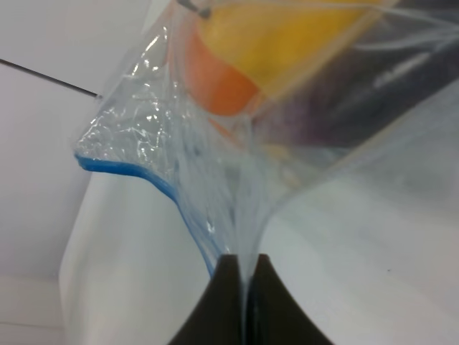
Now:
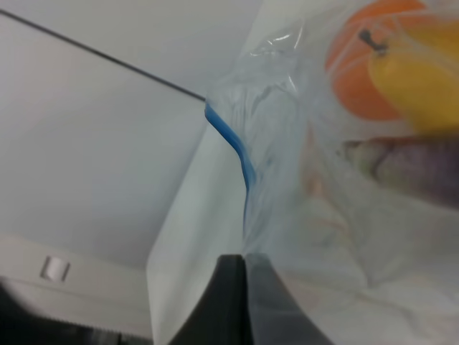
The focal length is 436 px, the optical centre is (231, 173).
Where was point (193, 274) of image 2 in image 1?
[97, 260]
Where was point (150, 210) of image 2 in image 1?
[60, 212]
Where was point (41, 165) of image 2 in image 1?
out of view
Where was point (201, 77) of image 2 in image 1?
[97, 73]
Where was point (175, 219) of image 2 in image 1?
[82, 215]
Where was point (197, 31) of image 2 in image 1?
[88, 28]
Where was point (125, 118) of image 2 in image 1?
[22, 118]
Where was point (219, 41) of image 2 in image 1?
[112, 37]
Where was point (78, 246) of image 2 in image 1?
out of view
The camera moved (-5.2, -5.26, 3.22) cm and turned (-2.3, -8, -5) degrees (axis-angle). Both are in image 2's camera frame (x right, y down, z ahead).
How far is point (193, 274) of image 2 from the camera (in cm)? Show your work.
Same point in image 1: (97, 260)
Lens distortion: small
Without the rotation = (97, 260) rotated by (2.3, 8, 5) degrees = (156, 230)
Disparity in y = 230 - 274 = -44 px
Pixels from centre = 230 - 173 = 57 px
Depth = (focal length * move down - pixels from centre * move ahead) / disparity = (436 * (-5.26) - 57 * 3.22) / (-44) = (-2293.36 - 183.54) / (-44) = -2476.9 / (-44) = 56.3 cm
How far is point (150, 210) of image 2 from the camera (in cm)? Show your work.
Same point in image 1: (60, 212)
Lens distortion: small
Without the rotation = (60, 212) rotated by (2.3, 8, 5) degrees = (125, 181)
Disparity in y = 181 - 210 = -29 px
Pixels from centre = 181 - 173 = 8 px
Depth = (focal length * move down - pixels from centre * move ahead) / disparity = (436 * (-5.26) - 8 * 3.22) / (-29) = (-2293.36 - 25.76) / (-29) = -2319.12 / (-29) = 80.0 cm
